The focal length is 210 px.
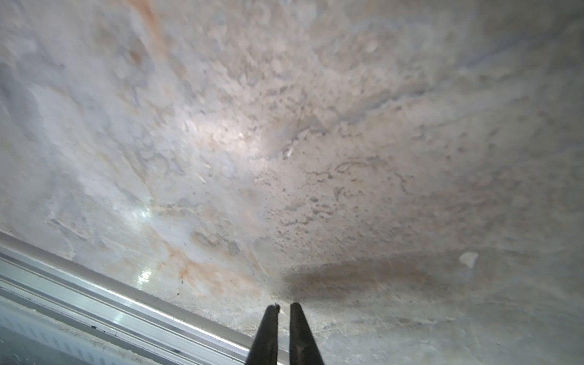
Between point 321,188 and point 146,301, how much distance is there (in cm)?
12.9

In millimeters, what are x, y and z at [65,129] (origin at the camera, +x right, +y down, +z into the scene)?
(-87, -19, 77)

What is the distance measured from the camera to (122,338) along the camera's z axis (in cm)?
14.2

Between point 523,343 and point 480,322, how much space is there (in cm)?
2.0

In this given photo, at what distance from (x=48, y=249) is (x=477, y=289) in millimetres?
217

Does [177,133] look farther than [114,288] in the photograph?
No

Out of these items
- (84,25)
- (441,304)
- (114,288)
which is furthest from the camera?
(114,288)

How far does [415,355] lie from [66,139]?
0.180 meters

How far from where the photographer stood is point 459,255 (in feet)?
0.246

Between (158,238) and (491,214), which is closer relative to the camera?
(491,214)

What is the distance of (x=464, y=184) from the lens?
65mm

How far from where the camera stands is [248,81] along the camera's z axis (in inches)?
2.40

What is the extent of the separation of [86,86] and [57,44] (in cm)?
1.2

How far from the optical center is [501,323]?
85 mm

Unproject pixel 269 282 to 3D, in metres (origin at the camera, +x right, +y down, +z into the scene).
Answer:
(-0.011, 0.045, 0.097)

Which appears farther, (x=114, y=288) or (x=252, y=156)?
(x=114, y=288)

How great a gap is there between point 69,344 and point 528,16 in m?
0.313

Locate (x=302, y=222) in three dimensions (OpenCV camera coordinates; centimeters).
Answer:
(0.4, 1.4, 7.9)

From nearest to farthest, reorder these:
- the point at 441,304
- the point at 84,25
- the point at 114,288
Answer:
the point at 84,25 → the point at 441,304 → the point at 114,288

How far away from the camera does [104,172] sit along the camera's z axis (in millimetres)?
83

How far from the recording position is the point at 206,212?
84 mm

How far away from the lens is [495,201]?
0.066 m

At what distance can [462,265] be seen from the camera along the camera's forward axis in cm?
7.7
